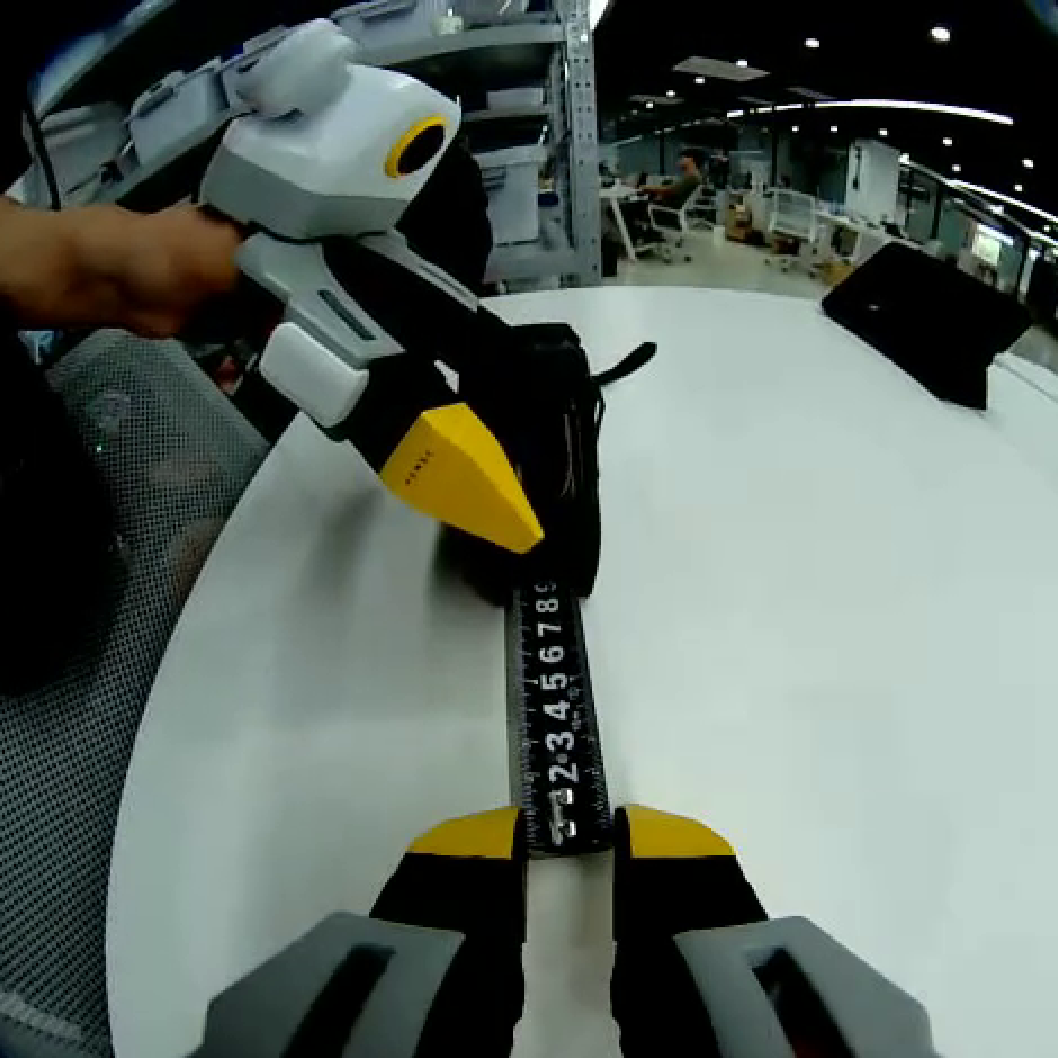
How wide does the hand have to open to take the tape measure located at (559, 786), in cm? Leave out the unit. 2.2
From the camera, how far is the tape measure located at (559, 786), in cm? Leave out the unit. 11.4
